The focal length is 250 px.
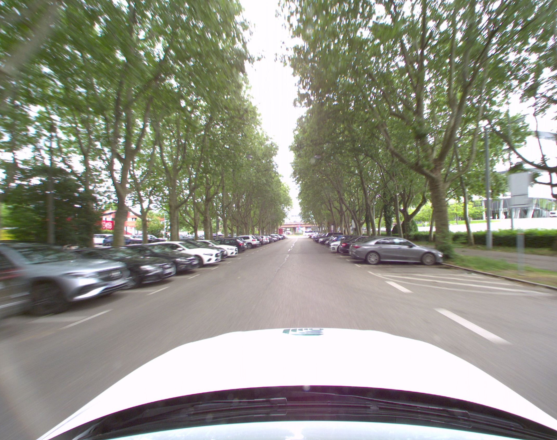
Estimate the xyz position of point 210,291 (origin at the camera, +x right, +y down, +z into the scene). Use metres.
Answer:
(-1.90, 2.01, 7.27)

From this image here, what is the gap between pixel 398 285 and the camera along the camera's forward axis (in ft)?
22.8

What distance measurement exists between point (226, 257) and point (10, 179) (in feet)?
52.5

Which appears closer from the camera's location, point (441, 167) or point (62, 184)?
point (441, 167)

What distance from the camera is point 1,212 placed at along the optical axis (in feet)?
54.5

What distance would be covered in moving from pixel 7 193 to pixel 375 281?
2584cm

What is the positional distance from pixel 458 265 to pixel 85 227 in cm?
2587

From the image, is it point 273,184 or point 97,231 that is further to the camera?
point 273,184

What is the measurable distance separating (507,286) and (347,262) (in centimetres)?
693

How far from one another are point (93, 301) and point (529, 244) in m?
24.3

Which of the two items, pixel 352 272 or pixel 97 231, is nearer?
pixel 352 272

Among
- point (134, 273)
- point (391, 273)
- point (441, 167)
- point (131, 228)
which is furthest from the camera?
point (131, 228)

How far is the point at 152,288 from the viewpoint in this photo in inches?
324

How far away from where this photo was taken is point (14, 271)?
15.1ft

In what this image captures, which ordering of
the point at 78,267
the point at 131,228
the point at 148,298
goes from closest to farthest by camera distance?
1. the point at 78,267
2. the point at 148,298
3. the point at 131,228

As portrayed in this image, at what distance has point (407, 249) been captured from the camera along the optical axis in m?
11.9

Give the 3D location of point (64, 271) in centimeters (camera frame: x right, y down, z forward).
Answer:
(-468, 114, 595)

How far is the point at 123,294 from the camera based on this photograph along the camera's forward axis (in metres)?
7.60

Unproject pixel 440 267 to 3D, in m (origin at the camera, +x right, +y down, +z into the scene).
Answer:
(7.27, 2.12, 10.55)

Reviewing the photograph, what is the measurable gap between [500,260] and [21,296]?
51.6 ft

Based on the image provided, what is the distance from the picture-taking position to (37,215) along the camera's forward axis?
1934 centimetres

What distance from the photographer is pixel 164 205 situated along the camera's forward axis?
45219mm

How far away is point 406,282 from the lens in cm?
748
